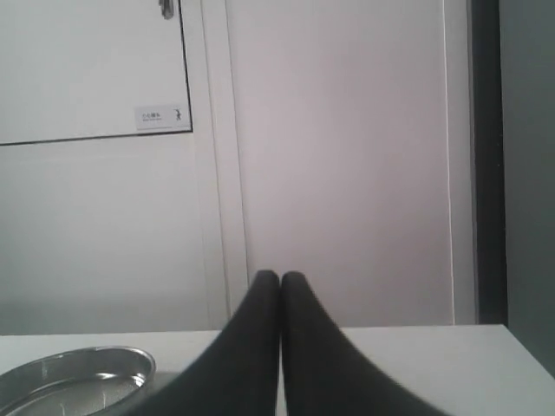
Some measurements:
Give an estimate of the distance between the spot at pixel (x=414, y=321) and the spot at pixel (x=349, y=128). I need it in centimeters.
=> approx. 55.0cm
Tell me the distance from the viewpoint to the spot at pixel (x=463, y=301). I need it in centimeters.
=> approx. 113.6cm
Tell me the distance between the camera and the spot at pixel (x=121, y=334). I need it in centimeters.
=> approx. 82.3cm
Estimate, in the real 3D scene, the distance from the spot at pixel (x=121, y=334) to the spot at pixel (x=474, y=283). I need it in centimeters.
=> approx. 87.2cm
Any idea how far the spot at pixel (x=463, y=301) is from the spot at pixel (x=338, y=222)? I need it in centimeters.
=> approx. 38.6cm
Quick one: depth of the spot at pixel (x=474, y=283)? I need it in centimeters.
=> approx. 113.1cm
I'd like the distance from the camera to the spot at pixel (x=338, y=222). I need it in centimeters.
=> approx. 114.6cm
